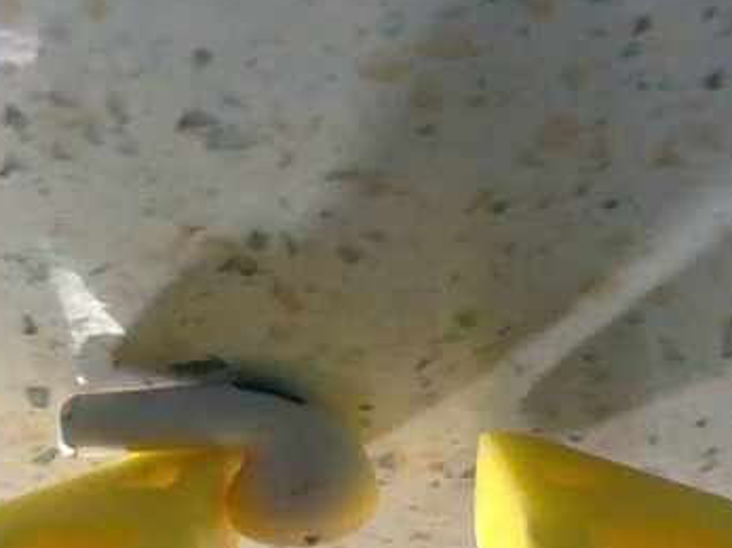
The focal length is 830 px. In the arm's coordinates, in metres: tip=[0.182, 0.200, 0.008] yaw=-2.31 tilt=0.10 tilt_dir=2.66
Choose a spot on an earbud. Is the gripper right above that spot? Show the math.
Earbud: pixel (279, 460)
Spot straight below the gripper: (357, 473)
Gap right in the image ≈ -0.008 m
Gap up in the image ≈ 0.009 m
Image right, in the arm's axes = (cos(yaw), sin(yaw)) = (cos(-2.31), sin(-2.31)) = (-0.674, -0.739)
Image up, in the arm's axes = (-sin(yaw), cos(yaw)) = (0.739, -0.674)
Move = gap right × image right + gap up × image up = -0.008 × (-0.674, -0.739) + 0.009 × (0.739, -0.674) = (0.012, 0.000) m
Goal = tip + move = (0.182, 0.200) + (0.012, 0.000) = (0.194, 0.200) m
Length of the move = √(0.012² + 0.000²) = 0.012 m
Lined up (within 0.02 m)? 0.012 < 0.02, so yes
